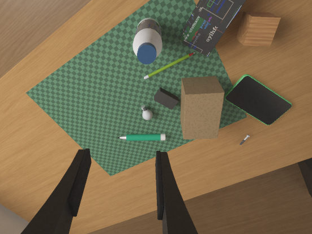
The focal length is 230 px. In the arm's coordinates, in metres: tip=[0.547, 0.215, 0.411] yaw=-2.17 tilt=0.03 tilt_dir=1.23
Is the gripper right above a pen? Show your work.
Pen: at (168, 65)
Where the gripper would land: (145, 16)
Offset right in the picture ~ 0.053 m
Offset up in the picture ~ -0.097 m
Picture right, in the arm's axes = (cos(yaw), sin(yaw)) = (cos(-2.17), sin(-2.17)) = (-0.564, -0.826)
Picture up, in the arm's axes = (-sin(yaw), cos(yaw)) = (0.826, -0.564)
Move = offset right * picture right + offset up * picture up = 0.053 * (-0.564, -0.826) + (-0.097) * (0.826, -0.564) = (-0.110, 0.011) m
Target = tip + move = (0.547, 0.215) + (-0.110, 0.011) = (0.437, 0.226) m
Distance to move = sqrt((-0.110)**2 + 0.011**2) = 0.111 m
Lined up (within 0.02 m)? 0.111 >= 0.02, so no
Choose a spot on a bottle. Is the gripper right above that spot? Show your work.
Bottle: at (148, 40)
Where the gripper would land: (145, 16)
Offset right in the picture ~ 0.008 m
Offset up in the picture ~ -0.014 m
Picture right, in the arm's axes = (cos(yaw), sin(yaw)) = (cos(-2.17), sin(-2.17)) = (-0.564, -0.826)
Picture up, in the arm's axes = (-sin(yaw), cos(yaw)) = (0.826, -0.564)
Move = offset right * picture right + offset up * picture up = 0.008 * (-0.564, -0.826) + (-0.014) * (0.826, -0.564) = (-0.016, 0.001) m
Target = tip + move = (0.547, 0.215) + (-0.016, 0.001) = (0.531, 0.216) m
Distance to move = sqrt((-0.016)**2 + 0.001**2) = 0.016 m
Lined up (within 0.02 m)? 0.016 < 0.02, so yes
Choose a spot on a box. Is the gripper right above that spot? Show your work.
Box: at (209, 22)
Where the gripper would land: (145, 16)
Offset right in the picture ~ 0.115 m
Offset up in the picture ~ 0.001 m
Picture right, in the arm's axes = (cos(yaw), sin(yaw)) = (cos(-2.17), sin(-2.17)) = (-0.564, -0.826)
Picture up, in the arm's axes = (-sin(yaw), cos(yaw)) = (0.826, -0.564)
Move = offset right * picture right + offset up * picture up = 0.115 * (-0.564, -0.826) + 0.001 * (0.826, -0.564) = (-0.064, -0.096) m
Target = tip + move = (0.547, 0.215) + (-0.064, -0.096) = (0.483, 0.119) m
Distance to move = sqrt((-0.064)**2 + (-0.096)**2) = 0.115 m
Lined up (within 0.02 m)? 0.115 >= 0.02, so no
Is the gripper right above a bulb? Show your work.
Bulb: at (146, 113)
Where the gripper would land: (145, 16)
Offset right in the picture ~ 0.010 m
Offset up in the picture ~ -0.211 m
Picture right, in the arm's axes = (cos(yaw), sin(yaw)) = (cos(-2.17), sin(-2.17)) = (-0.564, -0.826)
Picture up, in the arm's axes = (-sin(yaw), cos(yaw)) = (0.826, -0.564)
Move = offset right * picture right + offset up * picture up = 0.010 * (-0.564, -0.826) + (-0.211) * (0.826, -0.564) = (-0.180, 0.111) m
Target = tip + move = (0.547, 0.215) + (-0.180, 0.111) = (0.367, 0.326) m
Distance to move = sqrt((-0.180)**2 + 0.111**2) = 0.211 m
Lined up (within 0.02 m)? 0.211 >= 0.02, so no
